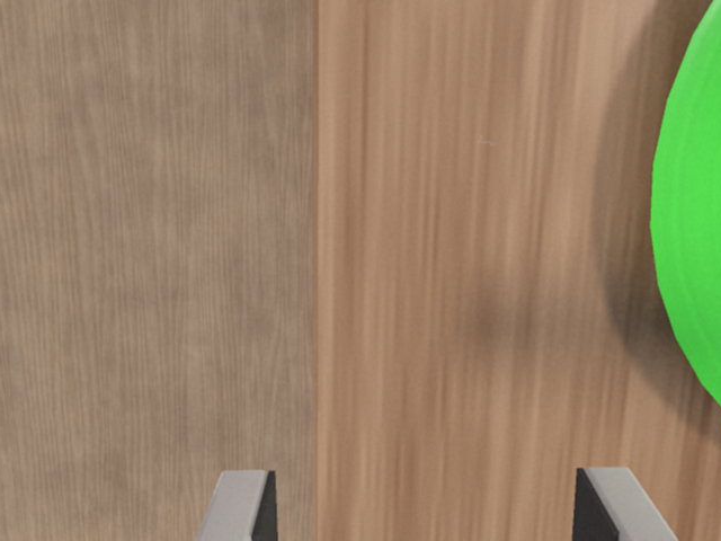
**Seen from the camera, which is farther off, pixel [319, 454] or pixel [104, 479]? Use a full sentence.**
From the camera's viewpoint, the farther of pixel [319, 454] and pixel [104, 479] is pixel [104, 479].

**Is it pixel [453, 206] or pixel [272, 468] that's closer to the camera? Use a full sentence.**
Looking at pixel [453, 206] and pixel [272, 468], the camera sits closer to pixel [453, 206].

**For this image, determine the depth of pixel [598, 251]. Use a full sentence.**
From where the picture was taken, pixel [598, 251] is about 0.243m away.

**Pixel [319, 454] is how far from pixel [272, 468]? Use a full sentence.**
In the real scene, pixel [272, 468] and pixel [319, 454] are separated by 0.750m, point to point.

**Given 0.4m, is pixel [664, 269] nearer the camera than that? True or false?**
True.

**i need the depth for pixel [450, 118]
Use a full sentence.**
Along the camera's viewing axis, pixel [450, 118] is 0.232m out.

